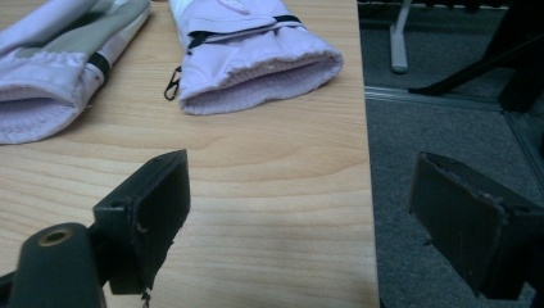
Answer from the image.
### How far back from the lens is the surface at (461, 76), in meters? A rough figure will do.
Roughly 1.10 meters.

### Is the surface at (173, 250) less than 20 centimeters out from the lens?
Yes

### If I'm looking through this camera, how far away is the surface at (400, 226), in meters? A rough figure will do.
Looks like 0.82 meters.

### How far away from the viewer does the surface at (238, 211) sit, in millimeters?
About 142 millimeters.

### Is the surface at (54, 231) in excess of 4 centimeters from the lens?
Yes

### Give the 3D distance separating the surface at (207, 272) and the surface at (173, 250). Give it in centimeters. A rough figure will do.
roughly 2 centimeters

